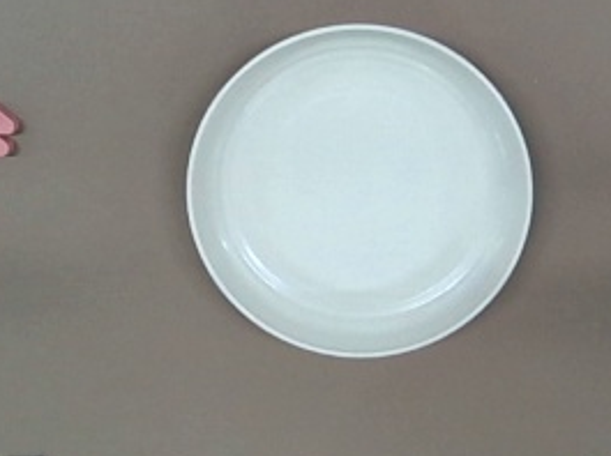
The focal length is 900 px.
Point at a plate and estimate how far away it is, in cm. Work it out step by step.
Pixel: (360, 169)
Endpoints: (187, 191), (531, 191)
Apparent size = 531 - 187 = 344 px
Physical size ≈ 19.8 cm
Distance = focal length * physical size / apparent size = 900 * 19.8 / 344 = 51.8 cm
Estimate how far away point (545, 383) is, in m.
0.563
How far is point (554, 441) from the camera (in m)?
0.572
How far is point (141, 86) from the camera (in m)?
0.523
